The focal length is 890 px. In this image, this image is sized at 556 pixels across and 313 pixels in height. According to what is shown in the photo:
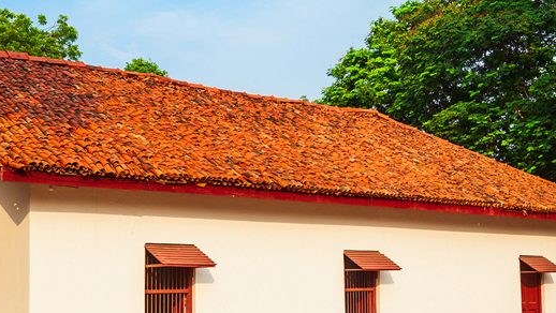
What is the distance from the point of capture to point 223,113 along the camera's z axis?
15.9 m

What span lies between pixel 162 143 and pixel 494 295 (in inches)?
273

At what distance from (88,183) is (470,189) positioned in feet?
25.6

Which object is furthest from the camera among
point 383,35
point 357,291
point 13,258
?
point 383,35

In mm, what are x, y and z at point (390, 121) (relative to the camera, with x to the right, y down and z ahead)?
(2521, -770, 20214)

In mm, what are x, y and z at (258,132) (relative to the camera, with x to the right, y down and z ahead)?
(-342, -403, 15329)

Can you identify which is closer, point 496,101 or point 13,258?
point 13,258

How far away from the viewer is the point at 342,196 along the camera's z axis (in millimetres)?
13334

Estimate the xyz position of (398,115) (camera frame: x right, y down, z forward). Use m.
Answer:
(4.13, -1.39, 30.79)

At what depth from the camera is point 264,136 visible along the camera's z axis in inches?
598

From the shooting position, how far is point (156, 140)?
506 inches

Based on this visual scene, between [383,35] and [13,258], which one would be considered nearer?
[13,258]

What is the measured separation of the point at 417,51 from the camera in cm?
3007

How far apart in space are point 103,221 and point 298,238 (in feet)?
10.7

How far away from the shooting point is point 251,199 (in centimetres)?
1274

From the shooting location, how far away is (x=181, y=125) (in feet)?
46.4

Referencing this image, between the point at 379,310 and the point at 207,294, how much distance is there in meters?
3.38

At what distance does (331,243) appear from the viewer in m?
13.6

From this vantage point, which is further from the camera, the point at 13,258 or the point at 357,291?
the point at 357,291

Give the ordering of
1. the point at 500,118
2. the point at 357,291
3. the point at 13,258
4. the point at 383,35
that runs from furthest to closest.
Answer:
the point at 383,35 > the point at 500,118 > the point at 357,291 > the point at 13,258

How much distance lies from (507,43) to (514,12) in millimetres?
938

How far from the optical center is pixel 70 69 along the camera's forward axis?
15.5 meters

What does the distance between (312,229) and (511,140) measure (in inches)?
573
